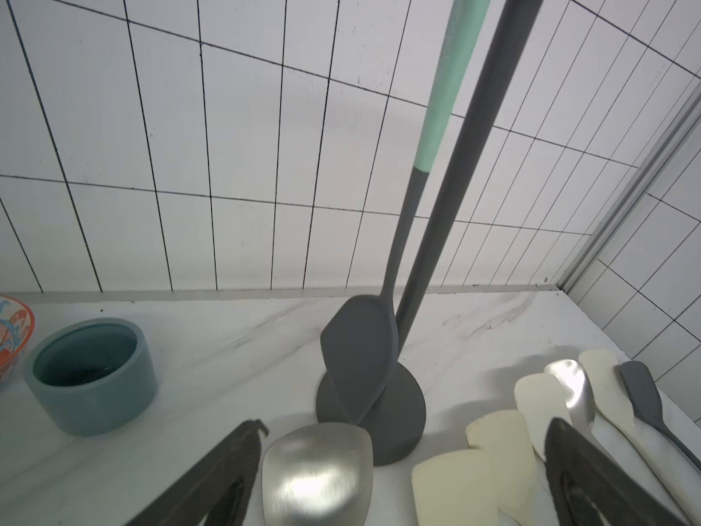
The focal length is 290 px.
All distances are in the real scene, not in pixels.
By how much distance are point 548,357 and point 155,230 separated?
630mm

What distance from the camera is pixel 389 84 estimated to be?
0.372 m

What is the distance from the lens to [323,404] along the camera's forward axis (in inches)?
13.72

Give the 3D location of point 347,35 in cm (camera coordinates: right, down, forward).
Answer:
(-0.1, -23.9, 33.5)

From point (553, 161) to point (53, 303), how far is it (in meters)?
0.744

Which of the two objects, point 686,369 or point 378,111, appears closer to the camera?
point 378,111

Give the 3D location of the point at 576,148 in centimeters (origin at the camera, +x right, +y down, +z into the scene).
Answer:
(40.4, -19.2, 47.7)

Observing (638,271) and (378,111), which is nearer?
(378,111)

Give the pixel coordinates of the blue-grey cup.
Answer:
[92,374]

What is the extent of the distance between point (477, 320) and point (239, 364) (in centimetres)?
39.4

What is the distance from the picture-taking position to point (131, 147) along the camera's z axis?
36.1cm

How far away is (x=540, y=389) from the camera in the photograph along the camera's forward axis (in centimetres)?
37.3

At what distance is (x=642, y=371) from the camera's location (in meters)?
0.437

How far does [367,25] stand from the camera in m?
0.333

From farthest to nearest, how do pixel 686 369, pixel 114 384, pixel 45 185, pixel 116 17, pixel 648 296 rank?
1. pixel 648 296
2. pixel 686 369
3. pixel 45 185
4. pixel 116 17
5. pixel 114 384

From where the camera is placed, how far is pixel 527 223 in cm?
55.7

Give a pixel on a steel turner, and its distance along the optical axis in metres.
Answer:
(314, 474), 0.274 metres

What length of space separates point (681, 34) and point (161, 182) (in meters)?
0.775

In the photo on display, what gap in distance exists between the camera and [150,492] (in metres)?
0.275
